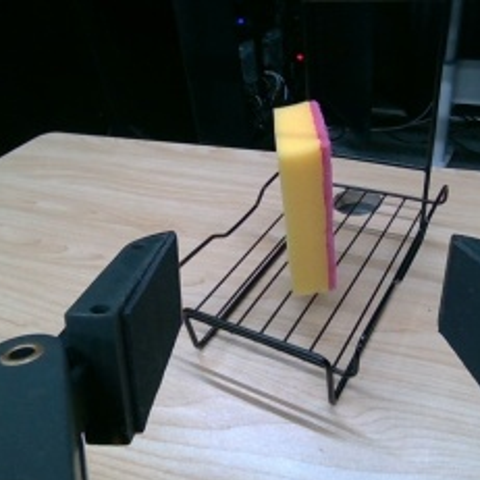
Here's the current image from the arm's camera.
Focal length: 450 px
Prompt: Let's figure out how wide the yellow-and-pink foam sponge is.
Response: Around 1.1 in.

Prompt: wondering how long the yellow-and-pink foam sponge is
Response: Around 4.8 in.

Prompt: What is the depth value of the yellow-and-pink foam sponge?
Response: Around 10.3 in.

